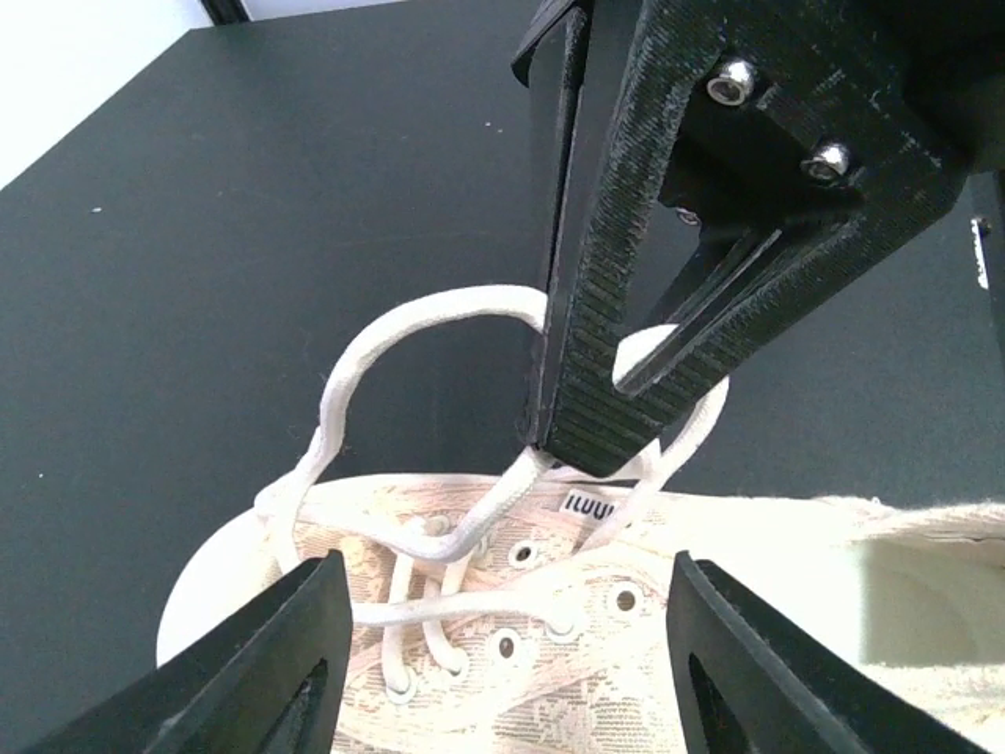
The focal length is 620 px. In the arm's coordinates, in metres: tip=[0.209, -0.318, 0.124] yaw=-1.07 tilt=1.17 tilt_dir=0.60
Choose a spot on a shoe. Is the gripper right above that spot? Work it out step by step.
Shoe: pixel (507, 592)
Where the gripper would land: (567, 694)
Gap right in the picture ≈ -0.014 m
Gap up in the picture ≈ 0.025 m
Picture right, in the arm's axes = (cos(yaw), sin(yaw)) = (cos(-1.07), sin(-1.07)) = (0.480, -0.877)
Picture up, in the arm's axes = (-sin(yaw), cos(yaw)) = (0.877, 0.480)
Move = gap right * picture right + gap up * picture up = -0.014 * (0.480, -0.877) + 0.025 * (0.877, 0.480) = (0.015, 0.024) m
Goal = tip + move = (0.209, -0.318) + (0.015, 0.024) = (0.224, -0.294) m
Distance to move = sqrt(0.015^2 + 0.024^2) = 0.028 m
Lined up (within 0.02 m)? 0.028 >= 0.02, so no
